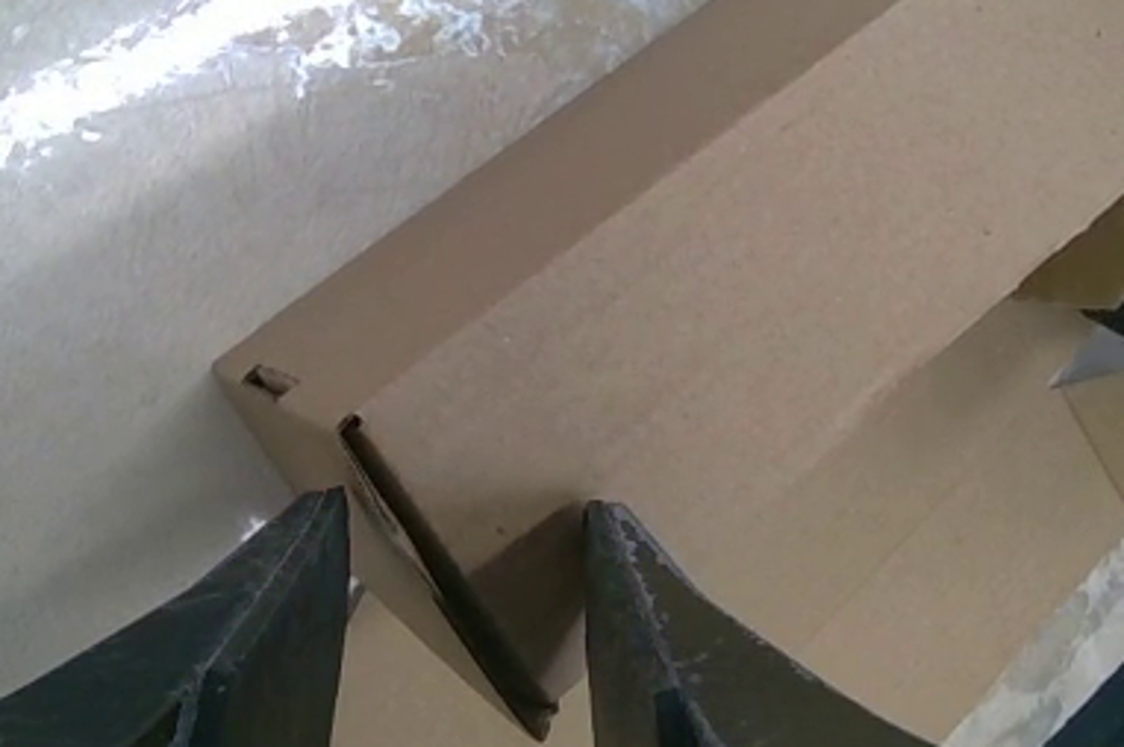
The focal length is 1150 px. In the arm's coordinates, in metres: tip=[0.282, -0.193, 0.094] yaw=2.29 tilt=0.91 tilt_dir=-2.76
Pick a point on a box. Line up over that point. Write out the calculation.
Box: at (751, 304)
Going straight down, the gripper lands at: (461, 519)
Error right in the picture ≈ 0.040 m
Error up in the picture ≈ 0.027 m
Picture right, in the arm's axes = (cos(yaw), sin(yaw)) = (cos(2.29), sin(2.29)) = (-0.659, 0.752)
Picture up, in the arm's axes = (-sin(yaw), cos(yaw)) = (-0.752, -0.659)
Move = error right × picture right + error up × picture up = 0.040 × (-0.659, 0.752) + 0.027 × (-0.752, -0.659) = (-0.047, 0.012) m
Target = tip + move = (0.282, -0.193) + (-0.047, 0.012) = (0.235, -0.181) m
Length of the move = √((-0.047)² + 0.012²) = 0.049 m
Already lined up (within 0.02 m)? 0.049 ≥ 0.02, so no
